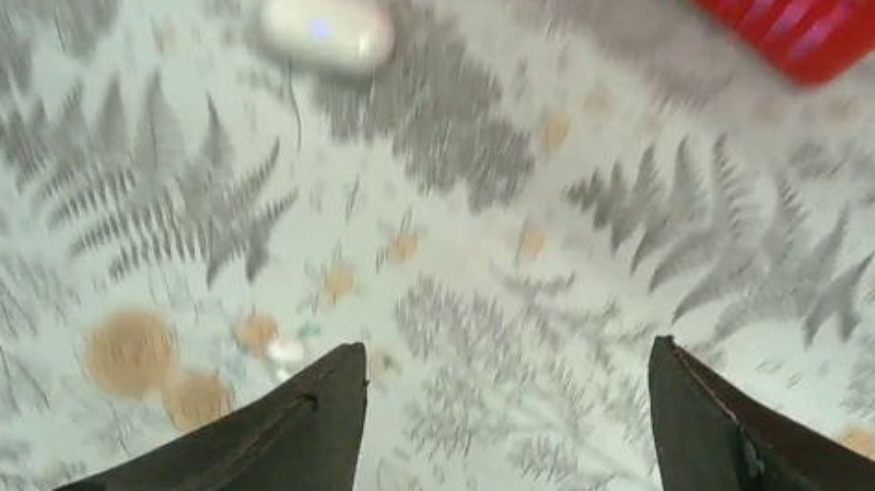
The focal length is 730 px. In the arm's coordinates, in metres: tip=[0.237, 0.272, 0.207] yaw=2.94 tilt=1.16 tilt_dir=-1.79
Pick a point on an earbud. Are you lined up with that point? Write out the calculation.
Earbud: at (288, 351)
Going straight down, the gripper lands at: (490, 426)
Gap right in the image: about -0.093 m
Gap up in the image: about 0.033 m
Image right, in the arm's axes = (cos(yaw), sin(yaw)) = (cos(2.94), sin(2.94)) = (-0.980, 0.200)
Image up, in the arm's axes = (-sin(yaw), cos(yaw)) = (-0.200, -0.980)
Move = gap right * image right + gap up * image up = -0.093 * (-0.980, 0.200) + 0.033 * (-0.200, -0.980) = (0.085, -0.051) m
Target = tip + move = (0.237, 0.272) + (0.085, -0.051) = (0.322, 0.221) m
Length of the move = sqrt(0.085^2 + (-0.051)^2) = 0.099 m
Lined up (within 0.02 m)? 0.099 >= 0.02, so no
